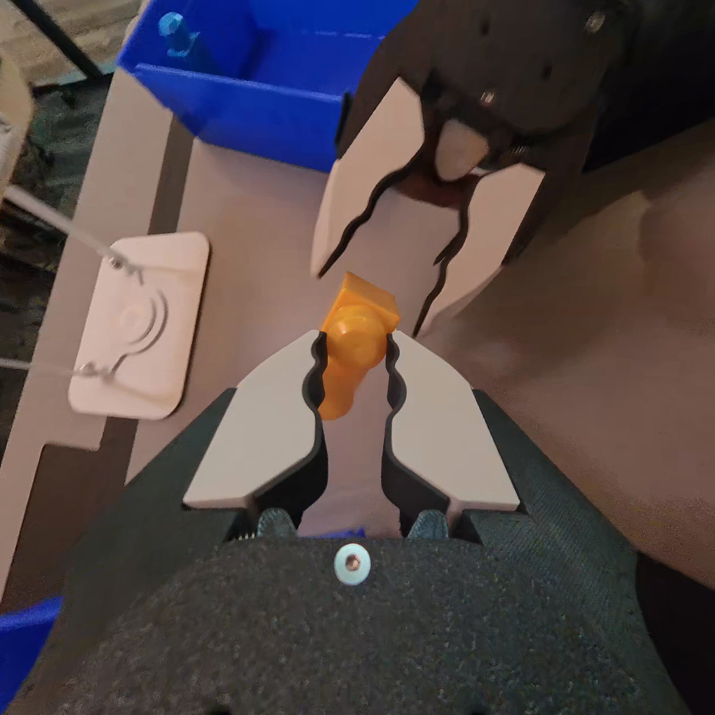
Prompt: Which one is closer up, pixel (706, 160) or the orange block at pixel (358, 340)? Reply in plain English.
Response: Pretty sure it's the orange block at pixel (358, 340).

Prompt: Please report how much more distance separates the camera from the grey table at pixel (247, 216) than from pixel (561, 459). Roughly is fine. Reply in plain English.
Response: Estimated 0.13 meters.

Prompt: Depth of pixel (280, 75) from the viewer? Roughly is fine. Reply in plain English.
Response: That's 0.39 meters.

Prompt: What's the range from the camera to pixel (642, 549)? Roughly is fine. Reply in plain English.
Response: Somewhere near 0.21 meters.

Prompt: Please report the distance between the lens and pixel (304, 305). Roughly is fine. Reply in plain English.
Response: Depth: 0.32 meters.

